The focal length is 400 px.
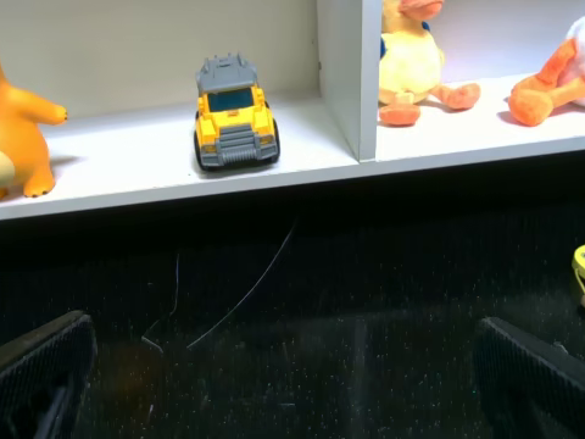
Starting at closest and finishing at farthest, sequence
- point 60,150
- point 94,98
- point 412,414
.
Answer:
1. point 412,414
2. point 60,150
3. point 94,98

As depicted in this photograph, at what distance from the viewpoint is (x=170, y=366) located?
27.3cm

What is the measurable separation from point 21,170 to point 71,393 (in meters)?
0.249

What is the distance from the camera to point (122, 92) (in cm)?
43.4

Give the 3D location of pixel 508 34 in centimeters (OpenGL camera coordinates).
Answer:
(21.1, 18.1, -40.4)

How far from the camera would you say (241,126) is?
0.912 ft

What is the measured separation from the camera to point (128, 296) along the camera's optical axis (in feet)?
1.099

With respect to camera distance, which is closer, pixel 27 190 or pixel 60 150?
pixel 27 190

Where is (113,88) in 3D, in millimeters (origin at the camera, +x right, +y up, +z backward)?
(-203, 149, -431)

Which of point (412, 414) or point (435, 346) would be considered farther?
point (435, 346)

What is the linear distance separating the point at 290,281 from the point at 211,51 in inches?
10.30

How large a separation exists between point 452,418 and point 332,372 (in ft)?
0.244

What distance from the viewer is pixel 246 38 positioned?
0.417 m

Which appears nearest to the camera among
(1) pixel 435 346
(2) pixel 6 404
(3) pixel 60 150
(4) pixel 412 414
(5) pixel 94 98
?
(2) pixel 6 404

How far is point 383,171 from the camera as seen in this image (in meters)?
0.293

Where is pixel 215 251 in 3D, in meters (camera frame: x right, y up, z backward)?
(-0.077, -0.032, -0.383)

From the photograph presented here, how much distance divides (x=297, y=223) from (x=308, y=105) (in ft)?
0.396

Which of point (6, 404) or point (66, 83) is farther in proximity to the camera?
point (66, 83)

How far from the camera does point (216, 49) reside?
420 mm

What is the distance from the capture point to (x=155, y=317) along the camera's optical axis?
314 millimetres

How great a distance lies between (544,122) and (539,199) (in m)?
0.132

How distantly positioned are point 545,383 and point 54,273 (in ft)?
1.332

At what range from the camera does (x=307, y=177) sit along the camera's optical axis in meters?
0.292
